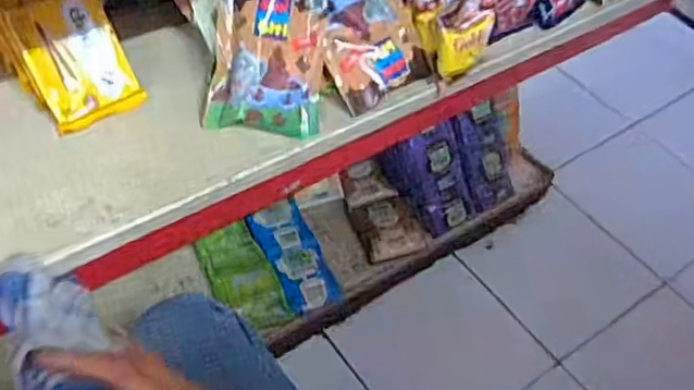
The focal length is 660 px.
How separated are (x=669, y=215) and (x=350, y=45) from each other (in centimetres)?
100.6

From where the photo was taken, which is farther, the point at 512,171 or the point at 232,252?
the point at 512,171

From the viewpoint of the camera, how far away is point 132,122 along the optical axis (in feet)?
2.127

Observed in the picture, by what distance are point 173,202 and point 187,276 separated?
18.08 inches

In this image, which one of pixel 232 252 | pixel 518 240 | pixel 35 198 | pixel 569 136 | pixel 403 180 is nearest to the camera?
pixel 35 198

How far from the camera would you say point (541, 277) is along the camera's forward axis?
1.296m

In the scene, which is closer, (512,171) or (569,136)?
(512,171)

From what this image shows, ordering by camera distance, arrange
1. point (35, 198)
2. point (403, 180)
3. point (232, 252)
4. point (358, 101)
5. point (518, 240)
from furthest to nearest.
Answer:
point (518, 240)
point (403, 180)
point (232, 252)
point (358, 101)
point (35, 198)

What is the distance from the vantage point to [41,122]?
63.6 centimetres

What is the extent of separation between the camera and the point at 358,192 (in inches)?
45.41

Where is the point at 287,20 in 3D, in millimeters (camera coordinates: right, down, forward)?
(-59, -173, 657)

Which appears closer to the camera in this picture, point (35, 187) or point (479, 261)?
point (35, 187)

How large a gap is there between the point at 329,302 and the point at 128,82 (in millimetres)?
491

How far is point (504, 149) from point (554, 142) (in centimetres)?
42.7

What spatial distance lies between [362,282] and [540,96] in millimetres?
715

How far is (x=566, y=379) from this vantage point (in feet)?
3.589

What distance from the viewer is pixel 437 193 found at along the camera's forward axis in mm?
1135

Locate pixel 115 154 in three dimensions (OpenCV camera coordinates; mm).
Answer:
(-224, -40, 628)

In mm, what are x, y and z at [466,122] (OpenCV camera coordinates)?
(199, -121, 1145)

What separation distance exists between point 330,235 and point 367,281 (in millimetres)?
99

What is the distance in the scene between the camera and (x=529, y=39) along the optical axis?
846 mm

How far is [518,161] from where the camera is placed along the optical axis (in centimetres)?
125.1

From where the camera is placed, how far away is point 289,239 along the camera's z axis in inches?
42.09
